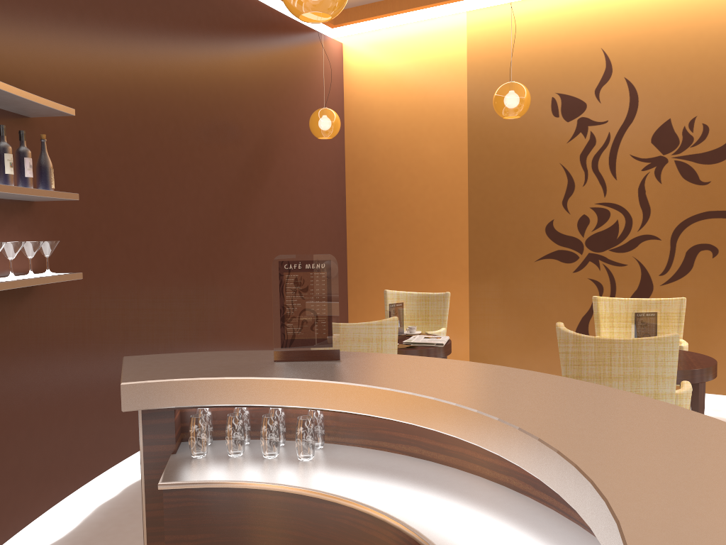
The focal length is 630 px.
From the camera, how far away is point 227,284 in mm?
5521

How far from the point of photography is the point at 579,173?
6.08 metres

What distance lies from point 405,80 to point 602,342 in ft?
14.2

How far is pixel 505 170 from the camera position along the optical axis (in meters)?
6.44

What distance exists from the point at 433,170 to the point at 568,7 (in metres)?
2.04

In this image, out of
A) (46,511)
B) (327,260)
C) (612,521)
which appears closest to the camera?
(612,521)

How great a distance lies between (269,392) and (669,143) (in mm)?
4930

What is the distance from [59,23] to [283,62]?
2.92m

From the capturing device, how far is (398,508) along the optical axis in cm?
176

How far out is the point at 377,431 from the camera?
224 cm

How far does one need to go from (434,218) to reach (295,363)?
4676mm

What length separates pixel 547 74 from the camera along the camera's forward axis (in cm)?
617

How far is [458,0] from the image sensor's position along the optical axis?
6.17 meters

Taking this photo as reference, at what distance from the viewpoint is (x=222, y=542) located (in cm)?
201

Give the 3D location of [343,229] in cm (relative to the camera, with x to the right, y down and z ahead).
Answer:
(-23, -50, 737)

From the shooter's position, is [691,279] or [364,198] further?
[364,198]

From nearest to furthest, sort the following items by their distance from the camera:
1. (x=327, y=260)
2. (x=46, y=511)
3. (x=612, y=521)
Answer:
(x=612, y=521) < (x=327, y=260) < (x=46, y=511)

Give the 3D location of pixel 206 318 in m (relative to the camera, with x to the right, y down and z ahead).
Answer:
(-1.30, 0.38, 5.23)

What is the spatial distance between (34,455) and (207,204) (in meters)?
2.47

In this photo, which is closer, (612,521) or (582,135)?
(612,521)

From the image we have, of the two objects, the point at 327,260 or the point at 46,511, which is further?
the point at 46,511

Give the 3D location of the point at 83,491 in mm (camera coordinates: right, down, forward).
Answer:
(-1764, 1380, 3966)

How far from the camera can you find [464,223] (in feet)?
22.0
